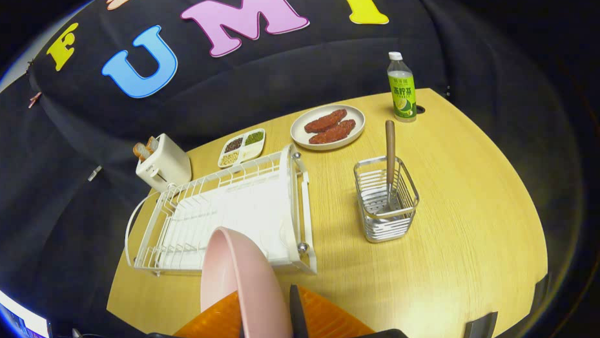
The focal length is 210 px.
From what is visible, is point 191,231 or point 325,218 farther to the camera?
point 191,231

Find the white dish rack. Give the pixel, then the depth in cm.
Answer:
(224,220), 44.6 cm

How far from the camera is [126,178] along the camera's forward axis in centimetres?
80.6

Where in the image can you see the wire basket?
[381,203]

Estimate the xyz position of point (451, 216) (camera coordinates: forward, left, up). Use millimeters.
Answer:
(275, -254, -73)

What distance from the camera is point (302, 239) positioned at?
0.340 metres

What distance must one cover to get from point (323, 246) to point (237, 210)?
22.4 cm

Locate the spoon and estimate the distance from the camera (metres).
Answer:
[390,155], 0.283 metres

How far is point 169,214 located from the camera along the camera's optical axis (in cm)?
54.3

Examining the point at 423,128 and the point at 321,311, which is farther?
the point at 423,128

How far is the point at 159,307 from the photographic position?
308mm

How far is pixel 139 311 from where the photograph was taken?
1.018 ft

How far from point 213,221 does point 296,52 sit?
0.638m

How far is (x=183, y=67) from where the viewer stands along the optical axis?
1.892ft

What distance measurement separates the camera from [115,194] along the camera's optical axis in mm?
776

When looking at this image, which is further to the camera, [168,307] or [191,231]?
[191,231]

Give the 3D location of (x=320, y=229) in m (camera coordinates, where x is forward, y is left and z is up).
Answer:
(0.355, -0.038, -0.119)

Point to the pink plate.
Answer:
[243, 284]

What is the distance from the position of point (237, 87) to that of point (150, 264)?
2.300 ft

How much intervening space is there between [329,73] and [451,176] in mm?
537

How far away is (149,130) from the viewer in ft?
2.392
